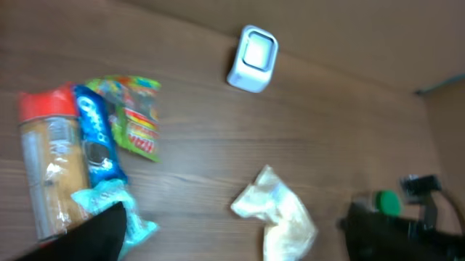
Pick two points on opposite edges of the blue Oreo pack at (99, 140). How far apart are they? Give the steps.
Physical size ≈ 16.7 cm
Opposite edges: (87, 87), (108, 179)
Apparent size = √((108 − 87)² + (179 − 87)²) = 94 px
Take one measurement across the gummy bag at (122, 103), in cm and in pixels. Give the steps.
Physical size ≈ 12.9 cm
Opposite edges: (121, 146), (123, 76)
Apparent size = √((123 − 121)² + (146 − 76)²) = 70 px
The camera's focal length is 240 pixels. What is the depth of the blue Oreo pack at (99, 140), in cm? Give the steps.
Distance from the camera = focal length × physical size ÷ apparent size = 240 × 16.7 ÷ 94 = 42.6 cm
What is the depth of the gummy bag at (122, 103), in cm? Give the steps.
Distance from the camera = focal length × physical size ÷ apparent size = 240 × 12.9 ÷ 70 = 44.2 cm
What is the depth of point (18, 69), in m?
0.410
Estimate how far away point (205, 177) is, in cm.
48.8
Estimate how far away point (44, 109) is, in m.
0.366
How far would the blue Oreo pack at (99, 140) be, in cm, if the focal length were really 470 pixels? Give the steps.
Distance from the camera = focal length × physical size ÷ apparent size = 470 × 16.7 ÷ 94 = 83.5 cm
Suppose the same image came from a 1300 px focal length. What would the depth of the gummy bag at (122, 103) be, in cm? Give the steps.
Distance from the camera = focal length × physical size ÷ apparent size = 1300 × 12.9 ÷ 70 = 239.6 cm
